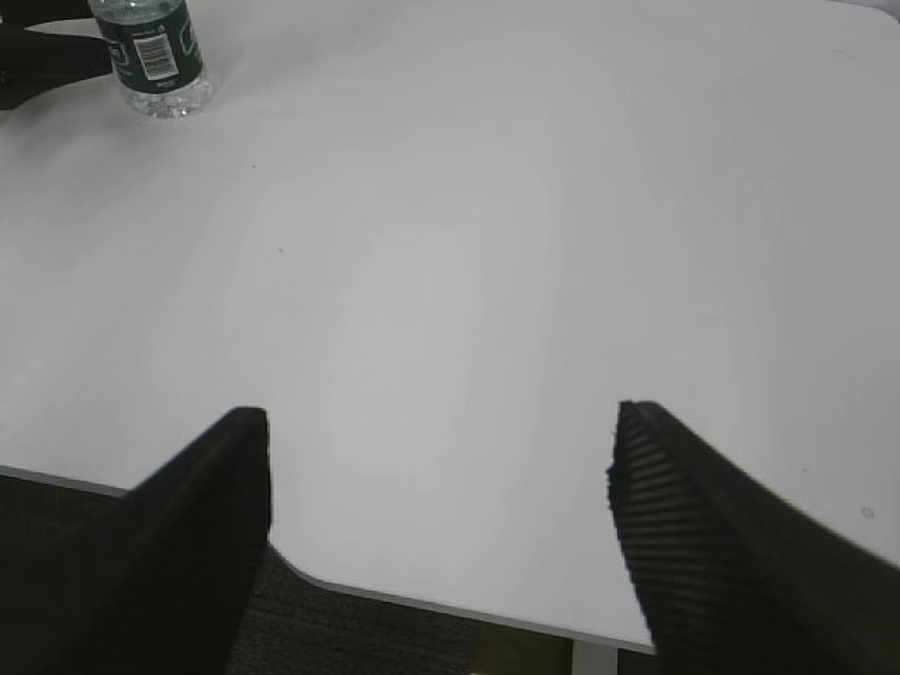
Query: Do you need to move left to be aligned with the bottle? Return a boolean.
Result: True
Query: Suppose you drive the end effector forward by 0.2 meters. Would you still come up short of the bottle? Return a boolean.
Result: True
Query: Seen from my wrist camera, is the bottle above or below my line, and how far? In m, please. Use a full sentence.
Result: According to the wrist camera, the bottle sits relative to the claw's center line at 0.051 meters up.
